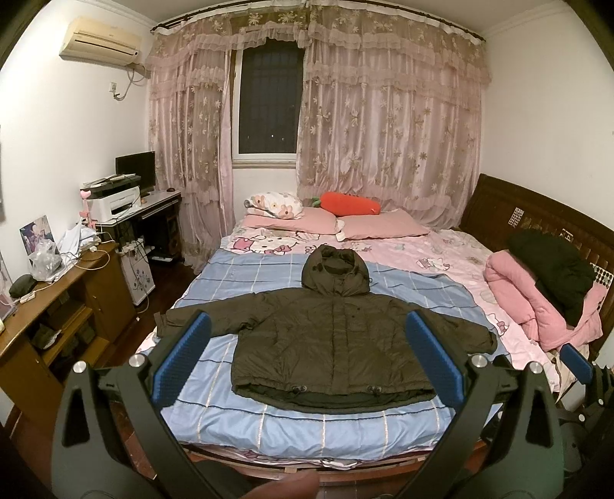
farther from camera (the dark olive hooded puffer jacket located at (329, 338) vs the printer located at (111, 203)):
the printer
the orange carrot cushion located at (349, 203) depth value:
185 cm
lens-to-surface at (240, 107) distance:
180 cm
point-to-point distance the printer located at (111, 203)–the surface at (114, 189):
10 cm
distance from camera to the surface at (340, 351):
68 cm
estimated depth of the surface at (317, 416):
50 cm
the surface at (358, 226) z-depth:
165 cm
